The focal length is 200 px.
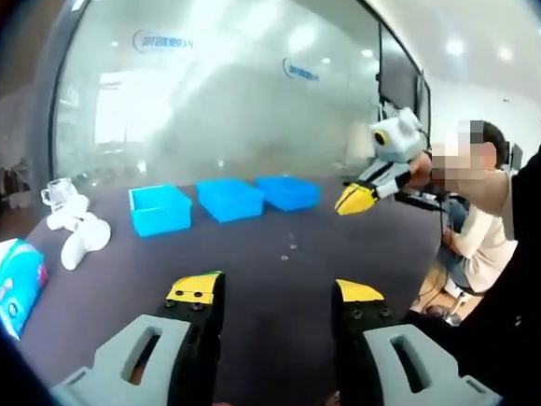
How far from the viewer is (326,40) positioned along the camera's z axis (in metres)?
0.808

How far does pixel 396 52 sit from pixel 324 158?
28.77 inches

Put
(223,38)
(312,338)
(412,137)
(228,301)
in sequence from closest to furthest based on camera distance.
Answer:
(312,338)
(228,301)
(412,137)
(223,38)

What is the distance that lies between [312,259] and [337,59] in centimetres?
115.9

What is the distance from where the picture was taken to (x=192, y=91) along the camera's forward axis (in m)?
0.577

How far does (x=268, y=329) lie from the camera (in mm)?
165

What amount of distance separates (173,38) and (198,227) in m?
0.651

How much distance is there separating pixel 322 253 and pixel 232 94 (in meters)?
0.650

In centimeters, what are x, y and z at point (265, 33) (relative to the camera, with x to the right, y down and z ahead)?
(-3.4, -72.9, 62.3)

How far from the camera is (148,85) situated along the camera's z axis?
478mm

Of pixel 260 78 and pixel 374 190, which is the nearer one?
pixel 374 190

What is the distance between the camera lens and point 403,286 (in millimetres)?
214

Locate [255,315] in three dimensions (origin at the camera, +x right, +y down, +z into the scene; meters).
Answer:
(-0.017, 0.117, 0.183)

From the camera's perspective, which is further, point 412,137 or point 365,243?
point 365,243

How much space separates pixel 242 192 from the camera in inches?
19.88

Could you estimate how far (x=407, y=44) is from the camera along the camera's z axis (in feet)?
4.423

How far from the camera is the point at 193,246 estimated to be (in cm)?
29.8

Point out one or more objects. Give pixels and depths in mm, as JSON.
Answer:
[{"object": "table", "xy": [256, 294], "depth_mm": 214}]
